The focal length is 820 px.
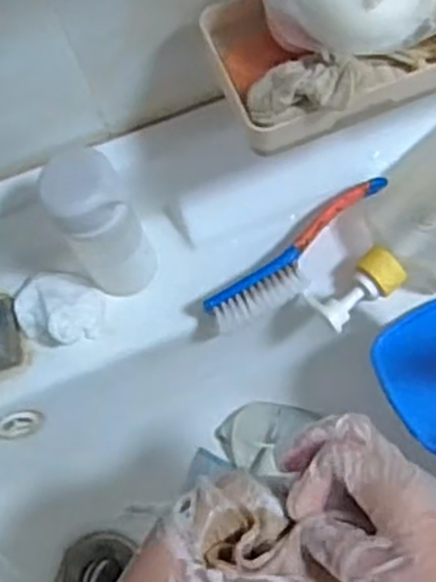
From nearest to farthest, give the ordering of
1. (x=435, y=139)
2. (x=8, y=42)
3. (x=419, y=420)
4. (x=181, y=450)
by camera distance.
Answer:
1. (x=8, y=42)
2. (x=419, y=420)
3. (x=435, y=139)
4. (x=181, y=450)

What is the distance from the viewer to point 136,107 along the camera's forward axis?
0.53 metres

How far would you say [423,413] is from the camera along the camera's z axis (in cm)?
51.4

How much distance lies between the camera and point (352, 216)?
0.57m

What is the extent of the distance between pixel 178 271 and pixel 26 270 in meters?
0.11

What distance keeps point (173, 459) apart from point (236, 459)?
0.171 feet

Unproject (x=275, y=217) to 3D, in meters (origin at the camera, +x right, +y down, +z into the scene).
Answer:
(0.041, -0.052, 0.577)

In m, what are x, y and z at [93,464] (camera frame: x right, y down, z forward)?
(-0.098, 0.138, 0.657)

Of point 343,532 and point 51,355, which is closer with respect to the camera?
point 343,532

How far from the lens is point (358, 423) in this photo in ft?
1.39

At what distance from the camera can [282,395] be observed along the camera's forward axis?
2.073 ft

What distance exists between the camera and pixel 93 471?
0.66 meters

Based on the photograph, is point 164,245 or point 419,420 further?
point 164,245

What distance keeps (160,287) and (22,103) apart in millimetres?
153

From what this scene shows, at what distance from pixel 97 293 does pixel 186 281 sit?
0.204 ft

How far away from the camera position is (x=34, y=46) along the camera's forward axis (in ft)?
1.50

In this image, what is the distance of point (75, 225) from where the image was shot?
1.513ft

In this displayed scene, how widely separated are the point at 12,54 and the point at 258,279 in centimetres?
20.4

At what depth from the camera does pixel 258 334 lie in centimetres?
60.1

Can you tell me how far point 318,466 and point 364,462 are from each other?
1.02 inches

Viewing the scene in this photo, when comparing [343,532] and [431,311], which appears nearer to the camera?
[343,532]

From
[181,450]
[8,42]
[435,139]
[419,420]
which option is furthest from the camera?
[181,450]

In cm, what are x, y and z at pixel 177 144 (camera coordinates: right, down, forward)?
(-2.7, -9.7, 54.6)
